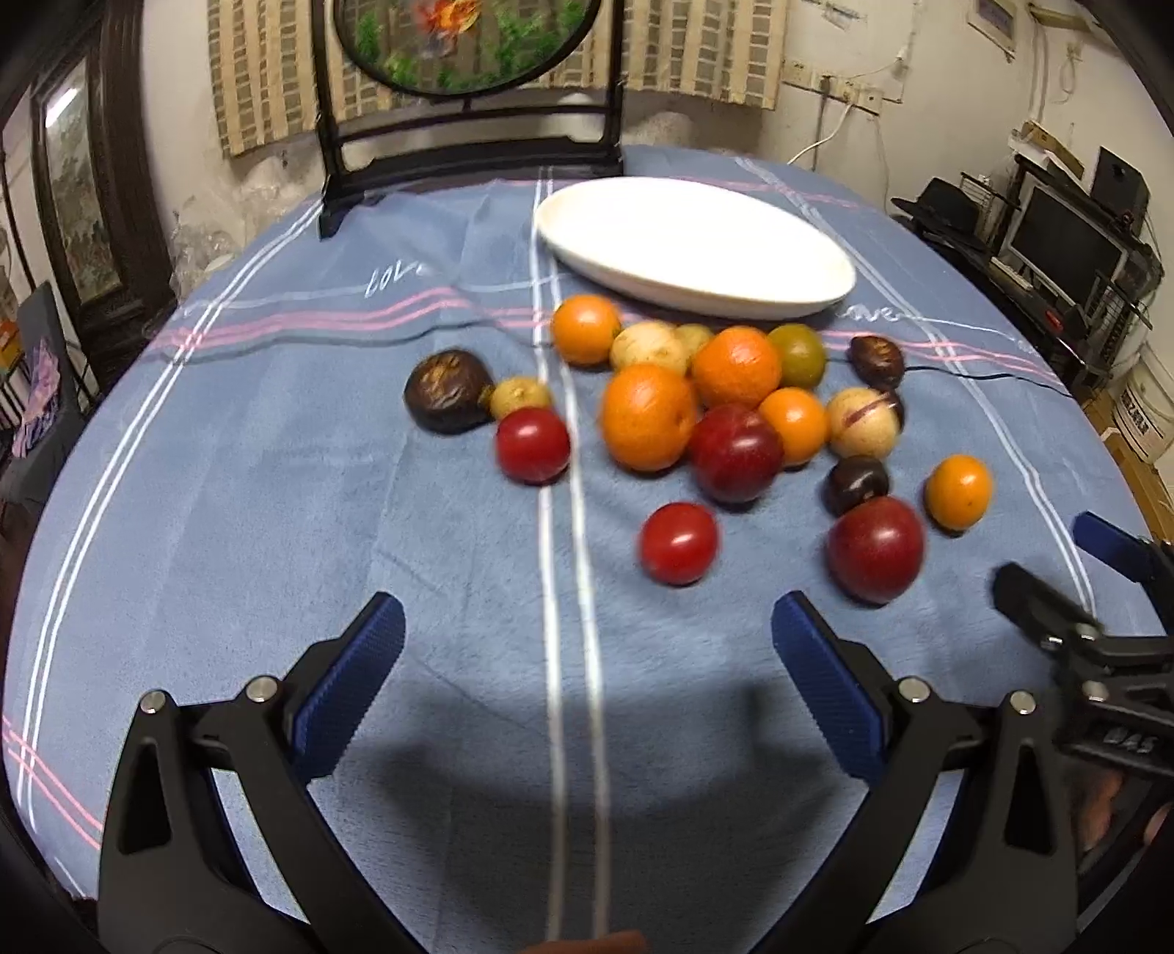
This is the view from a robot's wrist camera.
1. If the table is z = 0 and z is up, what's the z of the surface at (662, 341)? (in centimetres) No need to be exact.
3
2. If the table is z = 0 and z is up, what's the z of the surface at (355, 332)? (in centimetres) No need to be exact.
0
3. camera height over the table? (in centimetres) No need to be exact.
15
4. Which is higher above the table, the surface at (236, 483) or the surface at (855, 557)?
surface at (855, 557)
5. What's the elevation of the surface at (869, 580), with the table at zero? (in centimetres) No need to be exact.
2
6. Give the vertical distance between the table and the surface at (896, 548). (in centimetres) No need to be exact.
3
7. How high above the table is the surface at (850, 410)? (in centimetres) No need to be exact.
3
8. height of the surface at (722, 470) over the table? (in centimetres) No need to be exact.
2
